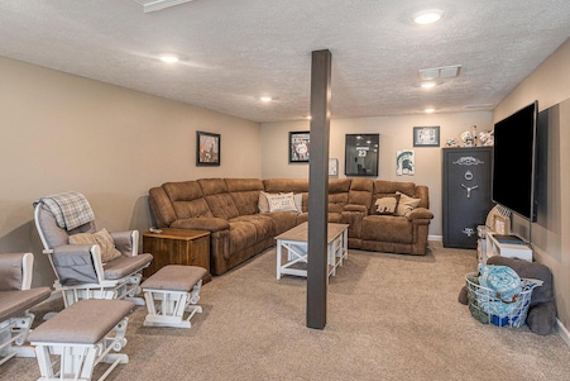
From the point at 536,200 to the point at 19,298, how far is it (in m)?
4.22

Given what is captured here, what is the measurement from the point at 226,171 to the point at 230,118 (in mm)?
1011

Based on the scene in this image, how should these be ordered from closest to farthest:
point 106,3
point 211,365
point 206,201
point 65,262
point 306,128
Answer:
point 106,3 < point 211,365 < point 65,262 < point 206,201 < point 306,128

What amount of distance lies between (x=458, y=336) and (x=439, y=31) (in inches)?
91.8

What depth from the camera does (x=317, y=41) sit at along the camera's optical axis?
2457 mm

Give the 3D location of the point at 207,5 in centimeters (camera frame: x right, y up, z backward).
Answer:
(-47, 111, -188)

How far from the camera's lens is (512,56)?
2.85 m

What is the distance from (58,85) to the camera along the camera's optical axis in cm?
320

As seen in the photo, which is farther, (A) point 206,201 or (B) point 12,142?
(A) point 206,201

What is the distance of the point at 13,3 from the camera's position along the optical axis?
183 cm

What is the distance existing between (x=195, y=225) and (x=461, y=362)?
9.69 feet

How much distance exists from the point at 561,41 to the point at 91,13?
11.0 ft

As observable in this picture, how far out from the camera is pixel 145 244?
388 cm

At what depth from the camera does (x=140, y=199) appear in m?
4.25

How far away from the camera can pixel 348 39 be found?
95.9 inches

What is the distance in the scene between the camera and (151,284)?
276 cm

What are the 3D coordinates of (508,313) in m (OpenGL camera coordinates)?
(1.85, -1.00, -2.89)

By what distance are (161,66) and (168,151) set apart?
1799 millimetres

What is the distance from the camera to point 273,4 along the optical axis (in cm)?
187

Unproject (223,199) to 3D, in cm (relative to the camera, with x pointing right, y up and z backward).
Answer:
(-105, -12, -553)

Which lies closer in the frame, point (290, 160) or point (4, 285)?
point (4, 285)

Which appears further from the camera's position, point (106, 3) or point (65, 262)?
point (65, 262)

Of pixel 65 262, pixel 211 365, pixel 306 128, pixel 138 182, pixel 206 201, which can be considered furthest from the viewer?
pixel 306 128
